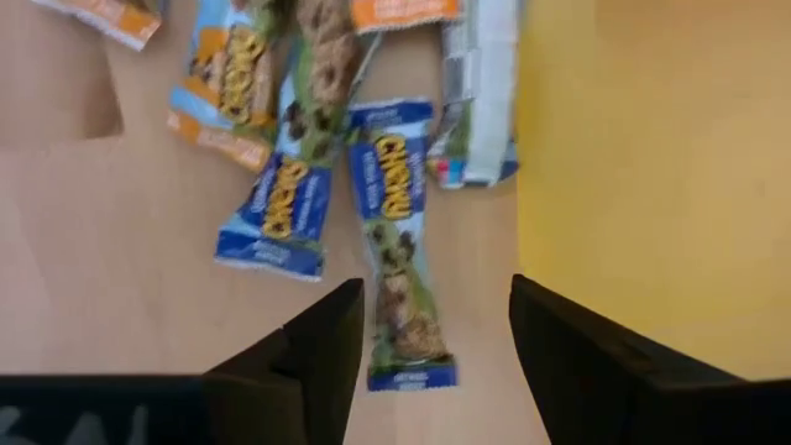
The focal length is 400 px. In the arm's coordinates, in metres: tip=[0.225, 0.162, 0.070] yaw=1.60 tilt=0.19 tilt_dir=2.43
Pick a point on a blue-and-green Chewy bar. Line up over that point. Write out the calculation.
Blue-and-green Chewy bar: at (402, 247)
Where the gripper would land: (406, 238)
Gap right in the image ≈ -0.001 m
Gap up in the image ≈ -0.004 m
Image right, in the arm's axes = (cos(yaw), sin(yaw)) = (cos(1.60), sin(1.60)) = (-0.029, 1.000)
Image up, in the arm's axes = (-sin(yaw), cos(yaw)) = (-1.000, -0.029)
Move = gap right × image right + gap up × image up = -0.001 × (-0.029, 1.000) + (-0.004) × (-1.000, -0.029) = (0.004, -0.001) m
Goal = tip + move = (0.225, 0.162) + (0.004, -0.001) = (0.229, 0.161) m
Distance to move = √(0.004² + (-0.001)²) = 0.004 m
Already lined up (within 0.02 m)? 0.004 < 0.02, so yes
